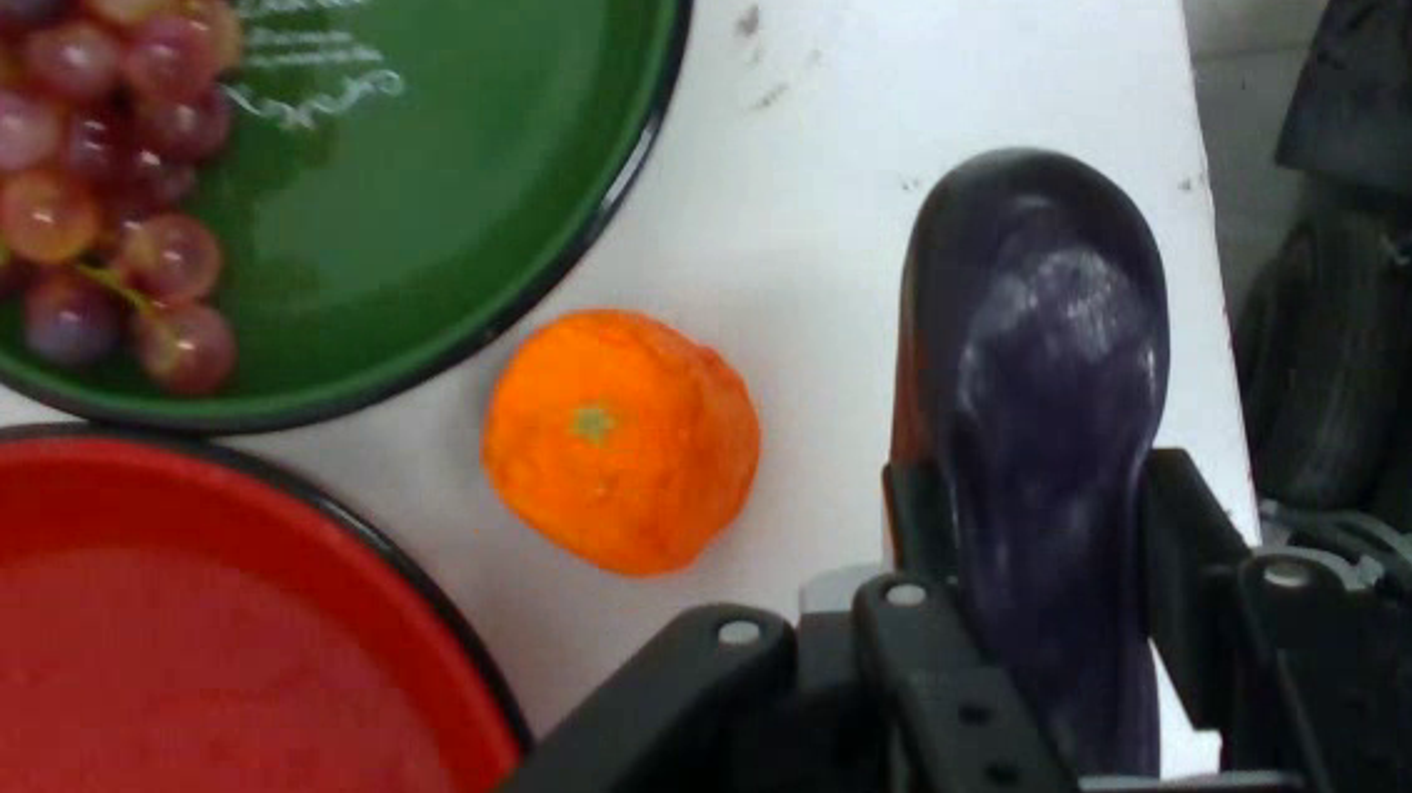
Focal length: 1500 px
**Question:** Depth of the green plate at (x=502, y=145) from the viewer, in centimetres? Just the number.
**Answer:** 37.5

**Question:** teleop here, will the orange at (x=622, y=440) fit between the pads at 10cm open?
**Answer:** Yes.

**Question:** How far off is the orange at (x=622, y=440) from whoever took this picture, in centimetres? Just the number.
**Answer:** 31.7

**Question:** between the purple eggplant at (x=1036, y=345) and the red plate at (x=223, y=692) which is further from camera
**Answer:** red plate

